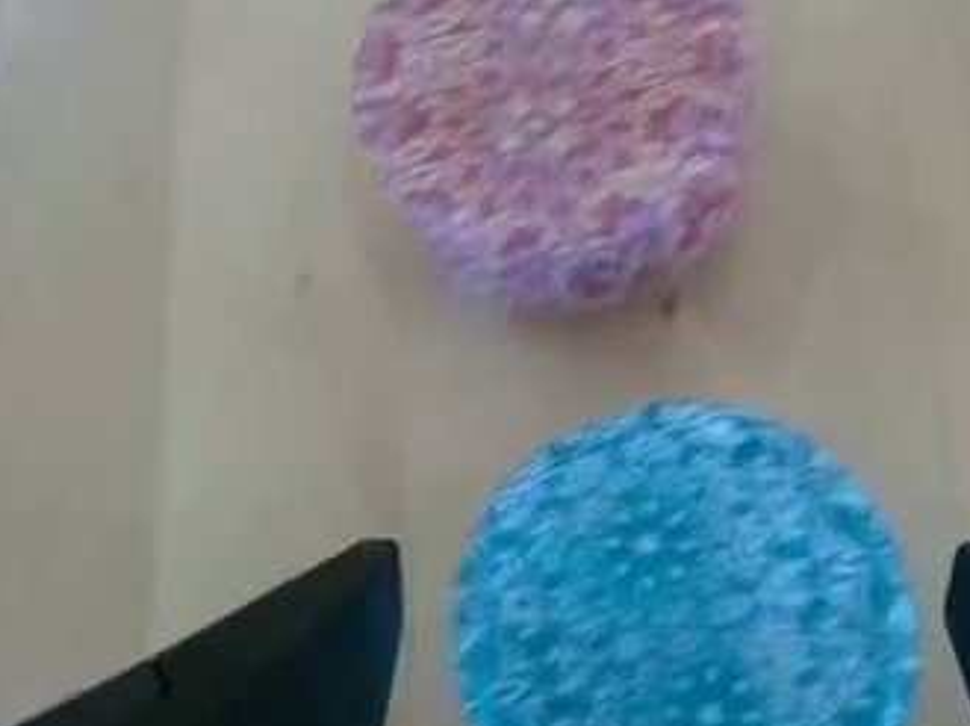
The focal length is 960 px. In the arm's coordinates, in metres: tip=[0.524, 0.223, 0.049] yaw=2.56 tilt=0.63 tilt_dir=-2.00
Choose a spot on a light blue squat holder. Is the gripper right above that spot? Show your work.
Light blue squat holder: at (688, 638)
Where the gripper would land: (690, 589)
Gap right in the image ≈ 0.000 m
Gap up in the image ≈ -0.005 m
Image right, in the arm's axes = (cos(yaw), sin(yaw)) = (cos(2.56), sin(2.56)) = (-0.836, 0.549)
Image up, in the arm's axes = (-sin(yaw), cos(yaw)) = (-0.549, -0.836)
Move = gap right × image right + gap up × image up = 0.000 × (-0.836, 0.549) + (-0.005) × (-0.549, -0.836) = (0.003, 0.004) m
Target = tip + move = (0.524, 0.223) + (0.003, 0.004) = (0.527, 0.227) m
Length of the move = √(0.003² + 0.004²) = 0.005 m
Lined up (within 0.02 m)? 0.005 < 0.02, so yes
